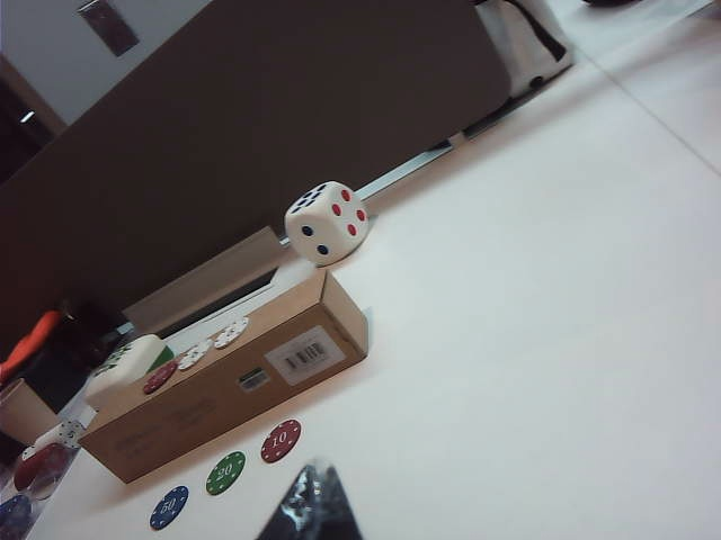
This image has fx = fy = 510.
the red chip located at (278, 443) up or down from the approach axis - down
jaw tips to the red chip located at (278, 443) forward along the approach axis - 21 centimeters
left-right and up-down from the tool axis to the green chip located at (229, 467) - 11 centimeters to the left / 28 centimeters down
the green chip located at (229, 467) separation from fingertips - 37 centimeters
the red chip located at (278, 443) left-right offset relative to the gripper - 7 centimeters to the left
